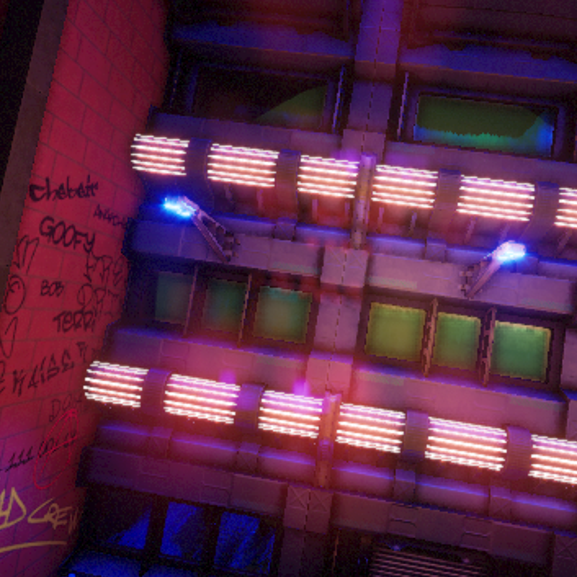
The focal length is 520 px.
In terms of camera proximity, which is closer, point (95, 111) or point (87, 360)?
point (95, 111)

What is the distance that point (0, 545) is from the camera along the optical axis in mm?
8930

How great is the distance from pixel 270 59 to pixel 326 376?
6.94m

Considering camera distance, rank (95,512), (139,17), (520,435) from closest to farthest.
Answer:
(520,435) → (139,17) → (95,512)

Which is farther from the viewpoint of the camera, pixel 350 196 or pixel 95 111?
pixel 350 196

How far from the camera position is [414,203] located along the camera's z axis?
10026 millimetres

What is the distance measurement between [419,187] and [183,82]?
5.91 m

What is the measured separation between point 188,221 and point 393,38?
5.79 meters

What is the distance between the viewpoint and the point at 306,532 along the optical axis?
10689 millimetres

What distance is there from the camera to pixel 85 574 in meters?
10.9

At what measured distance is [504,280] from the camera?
10006 mm

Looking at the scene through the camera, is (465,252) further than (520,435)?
Yes

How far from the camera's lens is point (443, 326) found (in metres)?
10.8

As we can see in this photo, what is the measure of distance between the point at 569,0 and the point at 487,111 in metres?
2.59

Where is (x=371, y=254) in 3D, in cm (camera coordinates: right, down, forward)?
(173, -71, 1045)

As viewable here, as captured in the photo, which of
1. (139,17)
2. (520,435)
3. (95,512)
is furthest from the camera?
(95,512)

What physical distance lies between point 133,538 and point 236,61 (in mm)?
10523

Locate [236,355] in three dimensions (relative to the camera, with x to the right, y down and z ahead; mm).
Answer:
(-995, 1324, 10733)

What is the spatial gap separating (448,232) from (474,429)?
3.93m

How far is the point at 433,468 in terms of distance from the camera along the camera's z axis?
1041 centimetres

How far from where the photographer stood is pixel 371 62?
10.6m

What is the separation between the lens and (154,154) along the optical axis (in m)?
10.7

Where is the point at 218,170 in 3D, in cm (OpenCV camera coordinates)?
(-136, -239, 1055)
